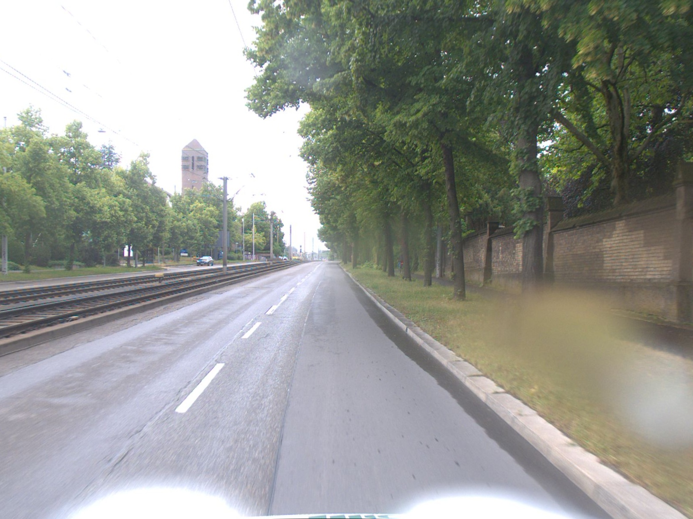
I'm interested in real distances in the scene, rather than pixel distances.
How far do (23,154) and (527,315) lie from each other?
136ft

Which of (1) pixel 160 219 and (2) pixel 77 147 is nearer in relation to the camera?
(2) pixel 77 147

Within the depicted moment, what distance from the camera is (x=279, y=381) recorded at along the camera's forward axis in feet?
28.3

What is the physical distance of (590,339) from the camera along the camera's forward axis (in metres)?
11.2

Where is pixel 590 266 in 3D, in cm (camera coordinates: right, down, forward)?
(696, 20, 2013)

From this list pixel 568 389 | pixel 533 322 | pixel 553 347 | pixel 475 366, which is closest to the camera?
pixel 568 389

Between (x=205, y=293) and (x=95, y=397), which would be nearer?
(x=95, y=397)

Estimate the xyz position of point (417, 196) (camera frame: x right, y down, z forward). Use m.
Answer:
(2.92, -2.48, 29.03)

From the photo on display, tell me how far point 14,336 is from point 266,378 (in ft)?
19.8

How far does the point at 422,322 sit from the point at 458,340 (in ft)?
11.0

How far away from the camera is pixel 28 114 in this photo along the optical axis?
158 feet

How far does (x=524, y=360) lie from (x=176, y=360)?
15.9ft

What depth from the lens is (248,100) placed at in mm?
20735

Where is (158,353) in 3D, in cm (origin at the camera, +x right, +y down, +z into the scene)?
(-292, 139, 1081)

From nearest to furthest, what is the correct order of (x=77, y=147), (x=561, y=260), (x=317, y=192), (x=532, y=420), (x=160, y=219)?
(x=532, y=420)
(x=561, y=260)
(x=317, y=192)
(x=77, y=147)
(x=160, y=219)

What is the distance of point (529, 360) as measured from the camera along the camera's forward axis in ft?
28.9

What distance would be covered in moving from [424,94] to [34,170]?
117ft

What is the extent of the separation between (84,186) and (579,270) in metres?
38.3

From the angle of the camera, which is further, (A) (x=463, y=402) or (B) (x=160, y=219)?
(B) (x=160, y=219)

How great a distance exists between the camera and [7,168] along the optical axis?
41.6 meters

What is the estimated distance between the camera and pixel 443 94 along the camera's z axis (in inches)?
716

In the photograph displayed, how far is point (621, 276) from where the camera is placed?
18.0 meters

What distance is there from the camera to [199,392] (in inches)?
304
